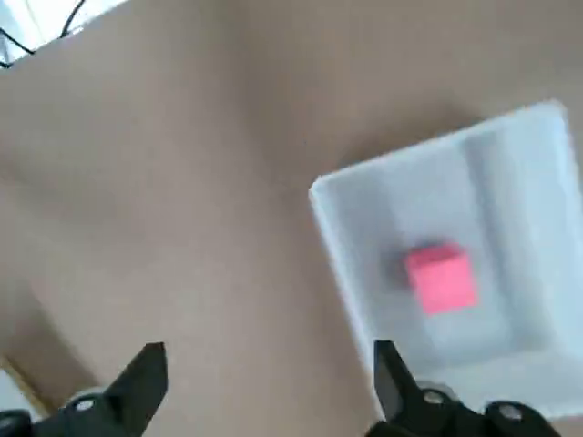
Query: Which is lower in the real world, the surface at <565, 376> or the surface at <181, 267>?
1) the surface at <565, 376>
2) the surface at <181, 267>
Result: 2
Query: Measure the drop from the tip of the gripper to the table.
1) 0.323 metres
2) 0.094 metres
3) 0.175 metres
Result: 1
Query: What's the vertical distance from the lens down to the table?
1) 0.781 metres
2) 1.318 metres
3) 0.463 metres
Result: 3
